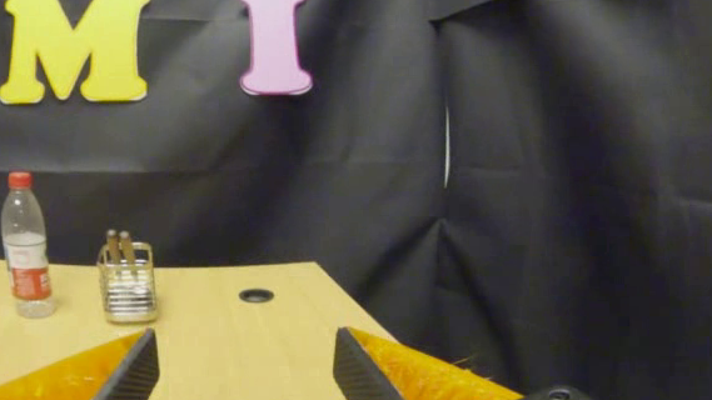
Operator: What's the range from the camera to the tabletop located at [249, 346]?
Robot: 444 mm
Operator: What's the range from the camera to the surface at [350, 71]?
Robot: 927 mm
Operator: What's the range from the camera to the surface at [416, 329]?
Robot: 1075 mm
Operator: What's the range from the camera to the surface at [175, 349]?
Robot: 412 mm
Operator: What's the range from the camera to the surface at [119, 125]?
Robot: 732 mm
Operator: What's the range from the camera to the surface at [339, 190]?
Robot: 969 mm
